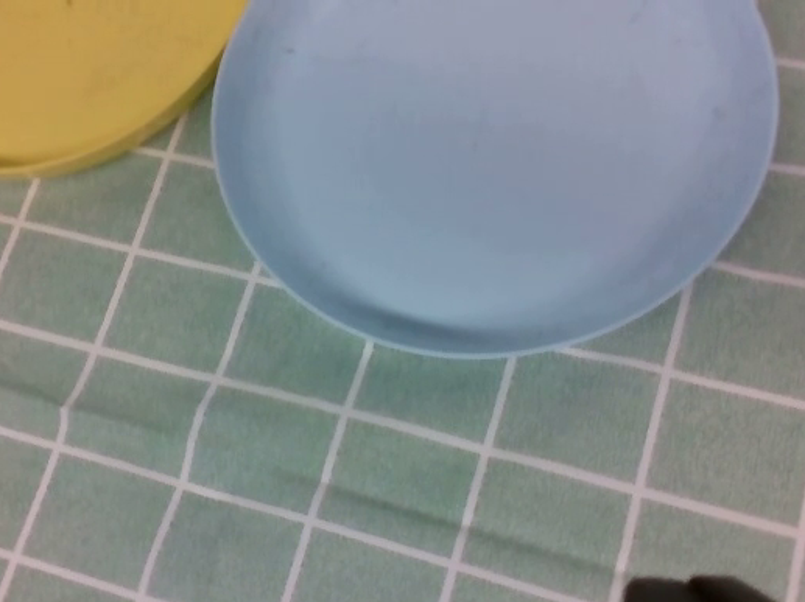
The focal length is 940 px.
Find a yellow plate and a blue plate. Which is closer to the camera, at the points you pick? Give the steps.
Yellow plate: at (25, 64), depth ~ 37.8 cm
Blue plate: at (491, 156), depth ~ 34.0 cm
Comparison: 34.0 < 37.8
Closer: blue plate
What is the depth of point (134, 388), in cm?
33.6
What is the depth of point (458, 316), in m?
0.325
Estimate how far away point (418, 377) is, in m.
0.322
